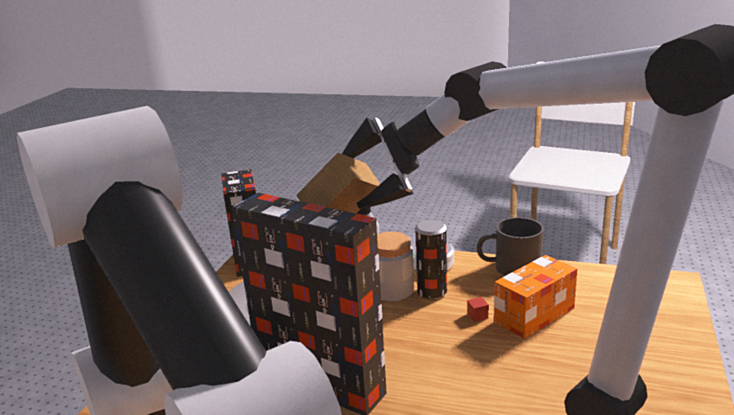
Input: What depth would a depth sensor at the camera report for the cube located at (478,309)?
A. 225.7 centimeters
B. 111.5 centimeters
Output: B.
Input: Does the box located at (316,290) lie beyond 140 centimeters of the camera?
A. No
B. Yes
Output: A.
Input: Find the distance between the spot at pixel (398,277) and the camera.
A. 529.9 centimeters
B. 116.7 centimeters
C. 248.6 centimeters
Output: B.
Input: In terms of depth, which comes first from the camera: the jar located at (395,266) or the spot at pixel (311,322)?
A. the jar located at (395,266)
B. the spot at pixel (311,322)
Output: B.
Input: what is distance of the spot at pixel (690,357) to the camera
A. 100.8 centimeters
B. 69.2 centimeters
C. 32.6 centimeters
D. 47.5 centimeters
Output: A.
